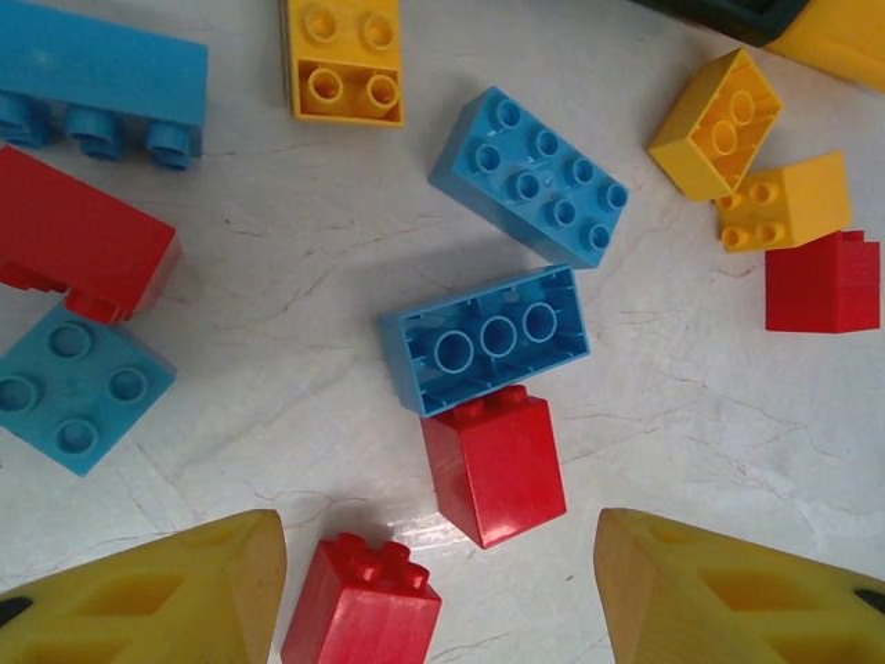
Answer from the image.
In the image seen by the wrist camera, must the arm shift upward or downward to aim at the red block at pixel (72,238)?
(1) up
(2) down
1
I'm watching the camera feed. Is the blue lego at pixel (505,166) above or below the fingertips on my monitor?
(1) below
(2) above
2
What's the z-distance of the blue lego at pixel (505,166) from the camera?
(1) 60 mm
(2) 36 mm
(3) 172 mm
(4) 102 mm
3
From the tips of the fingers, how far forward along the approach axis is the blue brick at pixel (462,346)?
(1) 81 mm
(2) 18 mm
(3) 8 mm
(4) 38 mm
1
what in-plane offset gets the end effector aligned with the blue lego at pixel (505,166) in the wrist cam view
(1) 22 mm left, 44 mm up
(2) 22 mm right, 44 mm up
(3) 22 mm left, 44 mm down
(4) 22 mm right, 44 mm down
2
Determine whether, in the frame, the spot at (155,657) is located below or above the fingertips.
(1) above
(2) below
2
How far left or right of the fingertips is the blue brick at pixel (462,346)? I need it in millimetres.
8 mm right
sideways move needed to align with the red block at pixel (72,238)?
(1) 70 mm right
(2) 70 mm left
2
